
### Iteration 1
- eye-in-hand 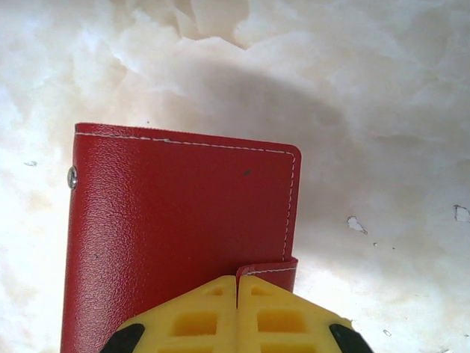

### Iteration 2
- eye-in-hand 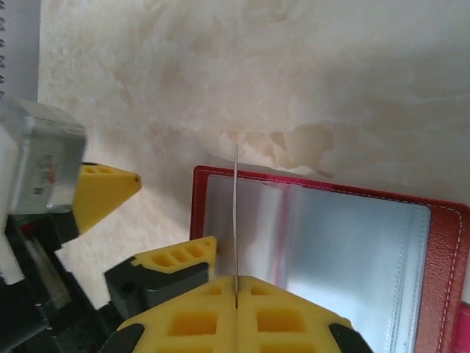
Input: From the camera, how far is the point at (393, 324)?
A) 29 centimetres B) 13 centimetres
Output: B
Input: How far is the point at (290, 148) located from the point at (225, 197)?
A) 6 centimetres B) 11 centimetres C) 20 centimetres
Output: A
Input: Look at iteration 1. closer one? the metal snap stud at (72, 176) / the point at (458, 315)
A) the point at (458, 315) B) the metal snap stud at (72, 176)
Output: B
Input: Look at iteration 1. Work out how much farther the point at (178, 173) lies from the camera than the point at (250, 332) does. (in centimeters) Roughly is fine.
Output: 3 centimetres.
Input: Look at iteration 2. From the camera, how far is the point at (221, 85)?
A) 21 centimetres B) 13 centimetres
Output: A
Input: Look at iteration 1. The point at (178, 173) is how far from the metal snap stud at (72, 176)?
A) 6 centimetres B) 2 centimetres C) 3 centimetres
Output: C
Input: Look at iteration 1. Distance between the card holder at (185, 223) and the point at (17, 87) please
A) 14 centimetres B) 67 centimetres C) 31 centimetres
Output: A
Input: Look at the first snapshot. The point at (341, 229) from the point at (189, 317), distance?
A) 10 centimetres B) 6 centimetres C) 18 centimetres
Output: A
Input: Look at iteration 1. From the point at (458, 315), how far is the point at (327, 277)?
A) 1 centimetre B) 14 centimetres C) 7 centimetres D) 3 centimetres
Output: C
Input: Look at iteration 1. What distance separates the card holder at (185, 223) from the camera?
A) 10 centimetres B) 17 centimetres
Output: A
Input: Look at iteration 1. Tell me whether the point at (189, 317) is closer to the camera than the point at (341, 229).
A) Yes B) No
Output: A
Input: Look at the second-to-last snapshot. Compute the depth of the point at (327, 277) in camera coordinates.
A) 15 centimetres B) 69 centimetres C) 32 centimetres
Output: A
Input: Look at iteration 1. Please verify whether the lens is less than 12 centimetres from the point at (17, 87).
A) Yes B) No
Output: B
